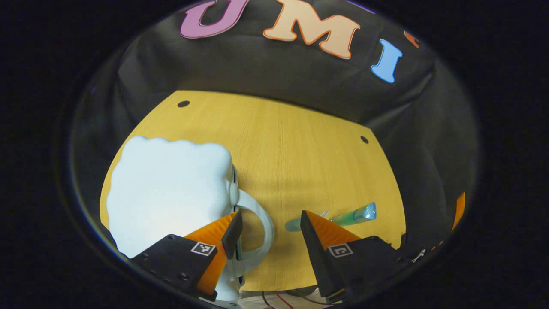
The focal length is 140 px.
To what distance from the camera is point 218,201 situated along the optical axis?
0.15 m

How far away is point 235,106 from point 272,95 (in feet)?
0.59

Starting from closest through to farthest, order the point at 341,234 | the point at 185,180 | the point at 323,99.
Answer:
the point at 341,234 → the point at 185,180 → the point at 323,99

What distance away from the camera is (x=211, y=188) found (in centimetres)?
15.6

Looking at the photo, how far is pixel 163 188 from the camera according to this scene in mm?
134

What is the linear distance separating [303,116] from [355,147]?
272mm

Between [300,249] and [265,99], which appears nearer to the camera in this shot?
[300,249]

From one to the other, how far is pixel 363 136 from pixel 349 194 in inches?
15.51

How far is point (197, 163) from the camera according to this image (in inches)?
6.70

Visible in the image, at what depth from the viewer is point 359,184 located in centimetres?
39.7

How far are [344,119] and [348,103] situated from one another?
0.356ft

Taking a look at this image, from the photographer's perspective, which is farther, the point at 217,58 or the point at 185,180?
the point at 217,58

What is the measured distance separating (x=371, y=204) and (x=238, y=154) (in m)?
0.35

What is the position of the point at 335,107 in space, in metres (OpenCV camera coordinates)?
(0.290, -0.264, 0.564)

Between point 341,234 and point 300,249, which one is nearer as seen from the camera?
point 341,234

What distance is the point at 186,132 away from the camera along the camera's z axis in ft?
1.22

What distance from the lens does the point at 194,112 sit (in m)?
0.43

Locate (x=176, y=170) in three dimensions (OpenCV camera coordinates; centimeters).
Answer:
(-13.4, 2.2, 15.5)

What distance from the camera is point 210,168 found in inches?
6.78

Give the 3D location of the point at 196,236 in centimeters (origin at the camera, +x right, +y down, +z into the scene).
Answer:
(-6.4, 7.4, 8.1)

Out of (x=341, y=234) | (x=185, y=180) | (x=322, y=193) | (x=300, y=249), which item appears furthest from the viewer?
(x=322, y=193)

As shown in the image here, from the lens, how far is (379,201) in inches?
14.66

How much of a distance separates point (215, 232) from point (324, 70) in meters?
0.63
